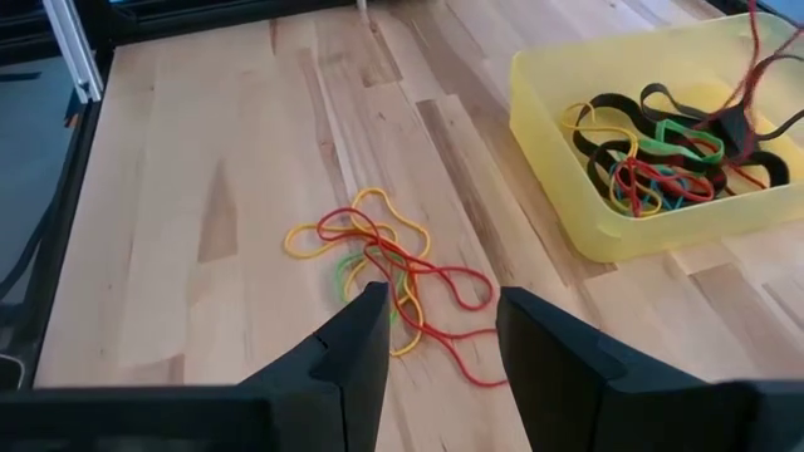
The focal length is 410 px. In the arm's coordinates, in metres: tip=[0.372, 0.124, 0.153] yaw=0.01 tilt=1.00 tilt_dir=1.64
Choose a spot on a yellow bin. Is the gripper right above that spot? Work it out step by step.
Yellow bin: at (694, 57)
Going straight down, the gripper lands at: (452, 421)
Offset right in the image ≈ 0.249 m
Offset up in the image ≈ 0.314 m
Image right, in the arm's axes = (cos(yaw), sin(yaw)) = (cos(0.01), sin(0.01)) = (1.000, 0.010)
Image up, in the arm's axes = (-sin(yaw), cos(yaw)) = (-0.010, 1.000)
Move = offset right × image right + offset up × image up = 0.249 × (1.000, 0.010) + 0.314 × (-0.010, 1.000) = (0.246, 0.316) m
Target = tip + move = (0.372, 0.124) + (0.246, 0.316) = (0.618, 0.440) m
Length of the move = √(0.246² + 0.316²) = 0.400 m
Lined up (within 0.02 m)? 0.400 ≥ 0.02, so no
